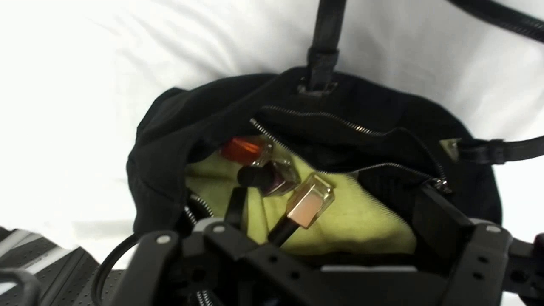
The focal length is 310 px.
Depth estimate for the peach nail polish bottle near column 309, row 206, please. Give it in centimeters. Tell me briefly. The peach nail polish bottle near column 309, row 206 appears at a camera distance of 29.3cm.
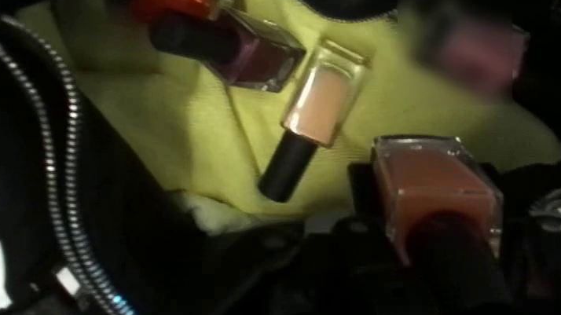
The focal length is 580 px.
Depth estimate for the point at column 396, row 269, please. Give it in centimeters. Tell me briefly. The point at column 396, row 269 appears at a camera distance of 10.4cm.
